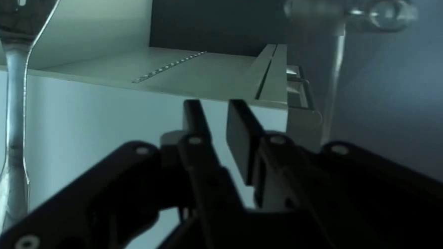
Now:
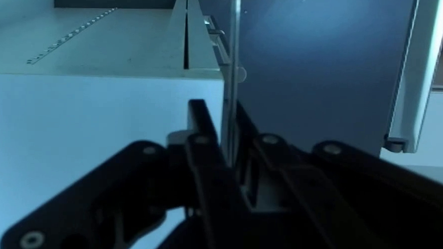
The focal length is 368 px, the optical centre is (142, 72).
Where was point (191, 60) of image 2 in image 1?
[263, 94]
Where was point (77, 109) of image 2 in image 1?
[159, 122]
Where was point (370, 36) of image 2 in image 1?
out of view
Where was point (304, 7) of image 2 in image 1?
[409, 67]
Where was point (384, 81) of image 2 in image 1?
out of view
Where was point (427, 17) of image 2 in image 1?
out of view
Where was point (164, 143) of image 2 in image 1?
on the gripper
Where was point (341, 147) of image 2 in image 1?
on the gripper
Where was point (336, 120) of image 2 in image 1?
out of view
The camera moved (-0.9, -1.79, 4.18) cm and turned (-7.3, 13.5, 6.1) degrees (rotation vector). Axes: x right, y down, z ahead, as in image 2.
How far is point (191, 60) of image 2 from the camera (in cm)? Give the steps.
Same point in image 1: (263, 94)
Lens distortion: small
Without the rotation = (263, 94) rotated by (7.3, -13.5, -6.1) degrees = (172, 39)
Disparity in y = 39 − 60 = -21 px
Pixels from centre = 39 − 72 = -33 px
Depth = (focal length × move down − pixels from centre × move ahead) / disparity = (368 × (-1.79) − (-33) × 4.18) / (-21) = (-658.72 − (-137.94)) / (-21) = -520.78 / (-21) = 24.8 cm
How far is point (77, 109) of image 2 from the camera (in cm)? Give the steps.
Same point in image 1: (159, 122)
Lens distortion: small
Without the rotation = (159, 122) rotated by (7.3, -13.5, -6.1) degrees = (75, 78)
Disparity in y = 78 − 109 = -31 px
Pixels from centre = 78 − 72 = 6 px
Depth = (focal length × move down − pixels from centre × move ahead) / disparity = (368 × (-1.79) − 6 × 4.18) / (-31) = (-658.72 − 25.08) / (-31) = -683.8 / (-31) = 22.1 cm
